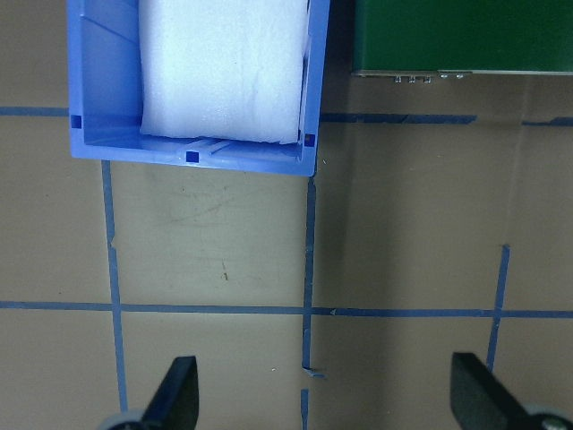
Input: Which direction and how far sideways to align the fingertips with the foam @ x=221, y=60? Answer in a sentence.
Output: The TCP must translate sideways to align with the foam @ x=221, y=60, by 83 mm left.
Input: Given the wrist camera frame, should the end effector be moved up or down to point directly at the foam @ x=221, y=60? Answer in a sentence.
Output: In the wrist camera frame, the gripper points at the foam @ x=221, y=60 by going up.
Input: Determine the axial distance between the fingertips and the foam @ x=221, y=60. Answer in a sentence.
Output: Counting only the direction the gripper points, the foam @ x=221, y=60 is ahead of the jaw tips by 284 mm.
